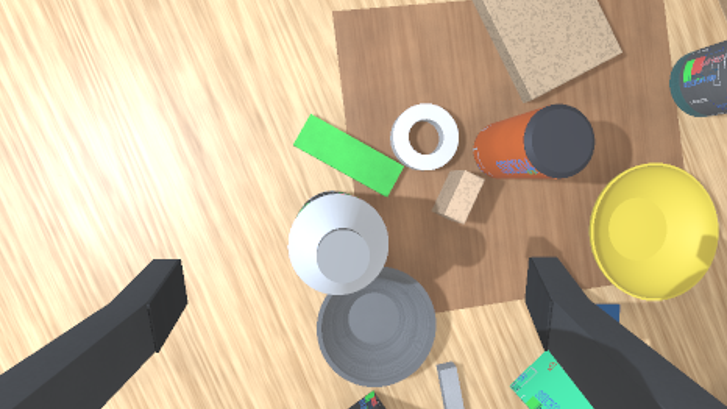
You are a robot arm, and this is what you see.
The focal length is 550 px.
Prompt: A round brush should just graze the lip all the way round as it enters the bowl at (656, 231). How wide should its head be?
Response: about 12.2 centimeters

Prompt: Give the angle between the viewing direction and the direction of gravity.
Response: about 6°

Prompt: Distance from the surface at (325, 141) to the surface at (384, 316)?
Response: about 16.6 centimeters

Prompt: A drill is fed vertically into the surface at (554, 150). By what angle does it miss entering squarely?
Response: about 0°

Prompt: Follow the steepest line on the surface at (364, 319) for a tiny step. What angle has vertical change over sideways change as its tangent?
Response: about 0°

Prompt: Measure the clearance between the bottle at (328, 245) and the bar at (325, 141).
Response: about 1.4 centimeters

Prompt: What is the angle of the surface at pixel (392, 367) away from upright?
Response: about 37°

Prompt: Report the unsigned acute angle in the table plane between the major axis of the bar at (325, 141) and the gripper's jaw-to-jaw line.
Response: about 29°

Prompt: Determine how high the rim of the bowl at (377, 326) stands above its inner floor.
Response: about 3.0 centimeters

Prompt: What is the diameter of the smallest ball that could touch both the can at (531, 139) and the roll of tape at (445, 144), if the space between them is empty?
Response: about 1.8 centimeters

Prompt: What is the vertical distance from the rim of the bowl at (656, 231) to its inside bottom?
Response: about 2.8 centimeters

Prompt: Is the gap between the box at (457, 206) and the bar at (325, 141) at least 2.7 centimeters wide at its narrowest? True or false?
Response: true

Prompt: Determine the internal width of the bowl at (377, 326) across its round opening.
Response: about 9.4 centimeters

